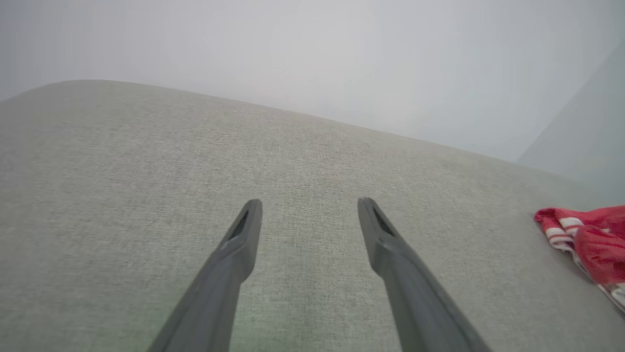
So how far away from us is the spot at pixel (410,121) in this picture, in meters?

0.569 m

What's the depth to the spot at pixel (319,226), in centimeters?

18.6 cm

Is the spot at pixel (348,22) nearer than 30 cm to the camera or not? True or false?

False

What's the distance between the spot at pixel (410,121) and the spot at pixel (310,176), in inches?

17.2 in

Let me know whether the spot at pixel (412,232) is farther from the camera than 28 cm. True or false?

False

